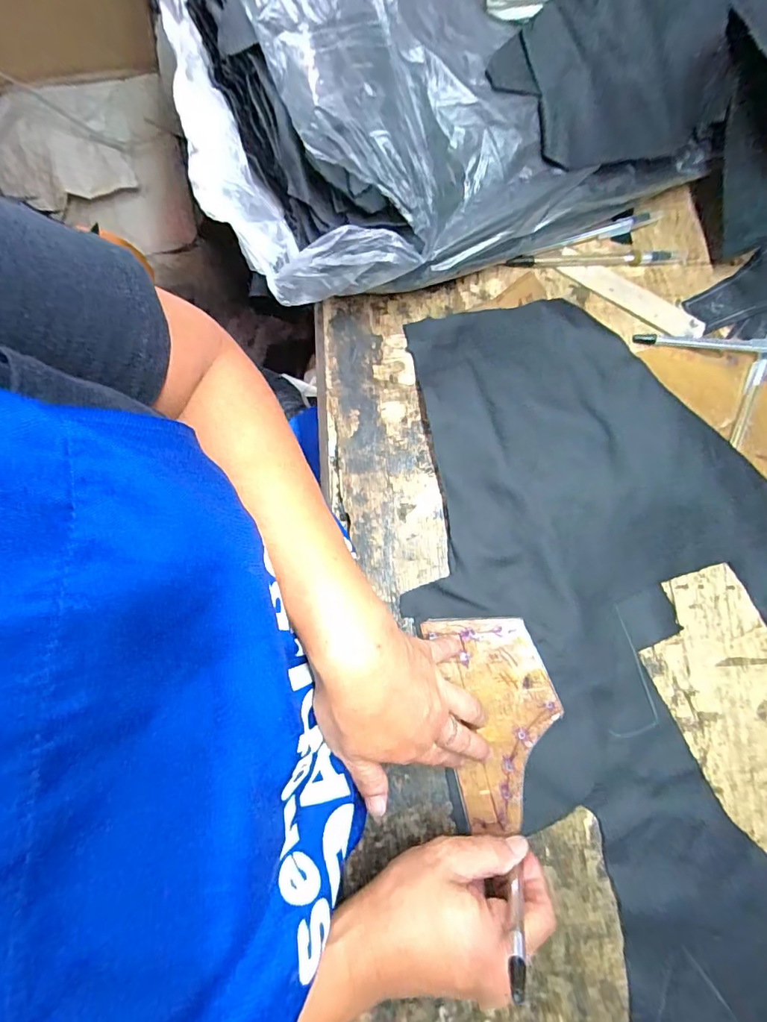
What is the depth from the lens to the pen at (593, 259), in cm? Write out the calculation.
Edges: (508, 261), (682, 257)
Physical size across the line of sight ≈ 14.8 cm
Apparent size = √((682 − 508)² + (261 − 257)²) = 174 px
Focal length ≈ 480 px
Depth = focal length × physical size ÷ apparent size = 480 × 14.8 ÷ 174 = 40.8 cm
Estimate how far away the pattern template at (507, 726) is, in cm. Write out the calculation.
Edges: (467, 619), (518, 834)
Physical size across the line of sight ≈ 15.6 cm
Apparent size = √((518 − 467)² + (834 − 619)²) = 221 px
Depth = focal length × physical size ÷ apparent size = 480 × 15.6 ÷ 221 = 33.9 cm
